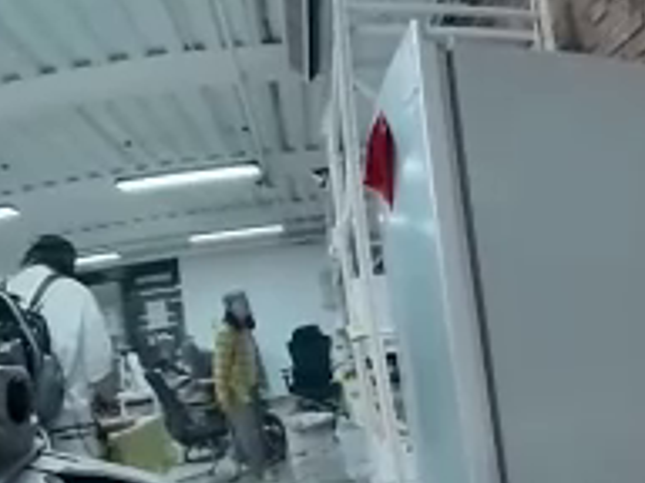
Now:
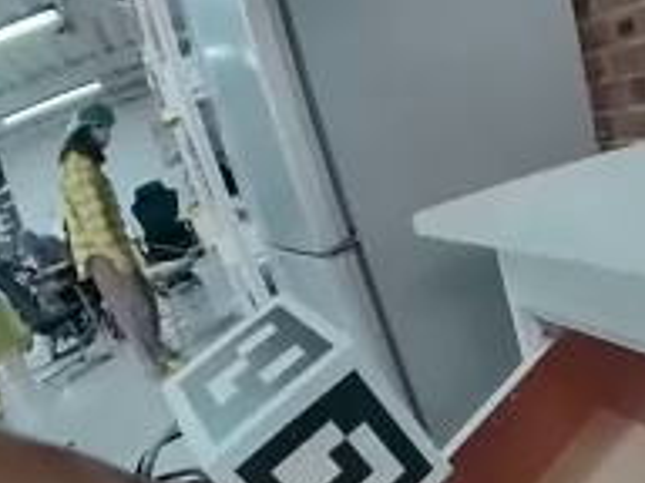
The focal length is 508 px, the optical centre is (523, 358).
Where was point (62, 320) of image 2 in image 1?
[203, 437]
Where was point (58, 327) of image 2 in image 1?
[198, 441]
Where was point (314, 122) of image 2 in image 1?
[496, 457]
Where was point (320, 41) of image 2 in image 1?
[512, 391]
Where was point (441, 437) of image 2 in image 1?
out of view
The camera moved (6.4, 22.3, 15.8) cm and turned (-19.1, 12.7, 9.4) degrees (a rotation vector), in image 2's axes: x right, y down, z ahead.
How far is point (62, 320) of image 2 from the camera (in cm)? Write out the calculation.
Match in image 1: (203, 437)
Lens distortion: too large to triangulate
Depth by eye ≈ 336.2 cm
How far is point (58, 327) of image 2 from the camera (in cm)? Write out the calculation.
Match in image 1: (198, 441)
Lens distortion: too large to triangulate
Depth by eye ≈ 338.7 cm
